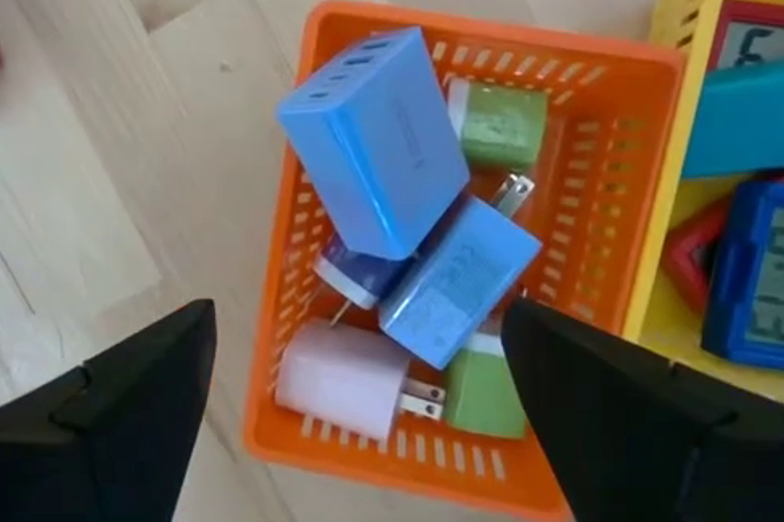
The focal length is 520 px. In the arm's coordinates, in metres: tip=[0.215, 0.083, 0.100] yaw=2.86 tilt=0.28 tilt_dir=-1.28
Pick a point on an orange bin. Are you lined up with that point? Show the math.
Orange bin: at (608, 82)
Going straight down, the gripper lands at: (379, 258)
Offset right in the picture ≈ 0.071 m
Offset up in the picture ≈ 0.059 m
Picture right, in the arm's axes = (cos(yaw), sin(yaw)) = (cos(2.86), sin(2.86)) = (-0.961, 0.278)
Picture up, in the arm's axes = (-sin(yaw), cos(yaw)) = (-0.278, -0.961)
Move = offset right · picture right + offset up · picture up = 0.071 · (-0.961, 0.278) + 0.059 · (-0.278, -0.961) = (-0.085, -0.037) m
Goal = tip + move = (0.215, 0.083) + (-0.085, -0.037) = (0.130, 0.046) m
Length of the move = √((-0.085)² + (-0.037)²) = 0.093 m
Lined up (within 0.02 m)? 0.093 ≥ 0.02, so no
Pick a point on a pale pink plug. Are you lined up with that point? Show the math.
Pale pink plug: at (346, 381)
Going straight down, the gripper lands at: (379, 258)
Offset right in the picture ≈ -0.011 m
Offset up in the picture ≈ -0.041 m
Picture right, in the arm's axes = (cos(yaw), sin(yaw)) = (cos(2.86), sin(2.86)) = (-0.961, 0.278)
Picture up, in the arm's axes = (-sin(yaw), cos(yaw)) = (-0.278, -0.961)
Move = offset right · picture right + offset up · picture up = -0.011 · (-0.961, 0.278) + (-0.041) · (-0.278, -0.961) = (0.022, 0.036) m
Goal = tip + move = (0.215, 0.083) + (0.022, 0.036) = (0.237, 0.119) m
Length of the move = √(0.022² + 0.036²) = 0.042 m
Lined up (within 0.02 m)? 0.042 ≥ 0.02, so no
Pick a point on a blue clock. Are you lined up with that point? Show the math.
Blue clock: at (768, 288)
Going straight down, the gripper lands at: (379, 258)
Offset right in the picture ≈ 0.130 m
Offset up in the picture ≈ -0.007 m
Picture right, in the arm's axes = (cos(yaw), sin(yaw)) = (cos(2.86), sin(2.86)) = (-0.961, 0.278)
Picture up, in the arm's axes = (-sin(yaw), cos(yaw)) = (-0.278, -0.961)
Move = offset right · picture right + offset up · picture up = 0.130 · (-0.961, 0.278) + (-0.007) · (-0.278, -0.961) = (-0.123, 0.043) m
Goal = tip + move = (0.215, 0.083) + (-0.123, 0.043) = (0.092, 0.126) m
Length of the move = √((-0.123)² + 0.043²) = 0.130 m
Lined up (within 0.02 m)? 0.130 ≥ 0.02, so no
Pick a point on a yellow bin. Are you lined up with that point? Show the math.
Yellow bin: at (691, 44)
Going straight down, the gripper lands at: (379, 258)
Offset right in the picture ≈ 0.086 m
Offset up in the picture ≈ 0.066 m
Picture right, in the arm's axes = (cos(yaw), sin(yaw)) = (cos(2.86), sin(2.86)) = (-0.961, 0.278)
Picture up, in the arm's axes = (-sin(yaw), cos(yaw)) = (-0.278, -0.961)
Move = offset right · picture right + offset up · picture up = 0.086 · (-0.961, 0.278) + 0.066 · (-0.278, -0.961) = (-0.101, -0.040) m
Goal = tip + move = (0.215, 0.083) + (-0.101, -0.040) = (0.114, 0.043) m
Length of the move = √((-0.101)² + (-0.040)²) = 0.109 m
Lined up (within 0.02 m)? 0.109 ≥ 0.02, so no
